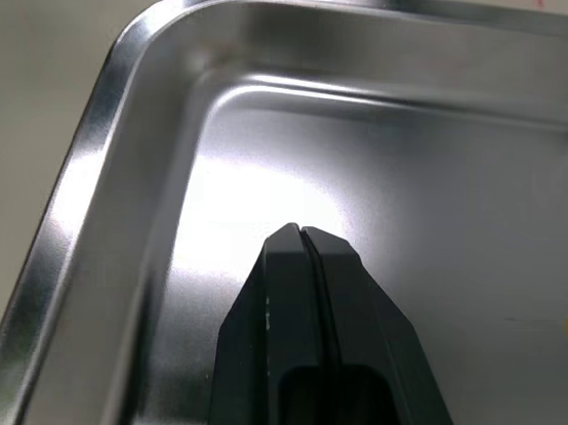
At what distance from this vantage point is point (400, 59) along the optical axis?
140mm

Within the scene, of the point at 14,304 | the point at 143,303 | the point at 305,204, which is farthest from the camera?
the point at 305,204

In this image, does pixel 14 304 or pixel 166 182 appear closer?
pixel 14 304

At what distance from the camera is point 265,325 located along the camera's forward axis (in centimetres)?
6.4

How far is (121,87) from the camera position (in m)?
0.118

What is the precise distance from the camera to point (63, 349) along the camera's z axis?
0.309ft

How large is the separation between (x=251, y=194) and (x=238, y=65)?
1.87 inches

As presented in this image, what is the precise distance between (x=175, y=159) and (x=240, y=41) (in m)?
0.047

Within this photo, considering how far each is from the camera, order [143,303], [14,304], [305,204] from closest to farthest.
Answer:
[14,304], [143,303], [305,204]

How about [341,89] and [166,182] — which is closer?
[166,182]

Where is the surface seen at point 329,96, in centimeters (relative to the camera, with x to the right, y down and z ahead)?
(1.7, -4.3, 15.0)

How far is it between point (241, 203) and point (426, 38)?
8.4 centimetres

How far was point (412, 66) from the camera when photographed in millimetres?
141

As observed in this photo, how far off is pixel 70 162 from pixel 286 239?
0.066m

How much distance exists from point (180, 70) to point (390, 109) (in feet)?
0.255

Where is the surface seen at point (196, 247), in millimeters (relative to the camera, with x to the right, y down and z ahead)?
(-28, 11, 125)

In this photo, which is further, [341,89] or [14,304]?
[341,89]

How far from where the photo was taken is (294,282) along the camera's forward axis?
7.0 centimetres

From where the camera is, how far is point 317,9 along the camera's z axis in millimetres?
130

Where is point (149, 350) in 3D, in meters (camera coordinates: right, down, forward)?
(-0.038, 0.039, 0.112)

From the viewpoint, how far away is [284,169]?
140 millimetres

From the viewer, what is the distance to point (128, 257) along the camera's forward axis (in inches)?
4.47

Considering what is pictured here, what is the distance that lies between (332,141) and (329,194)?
21 millimetres
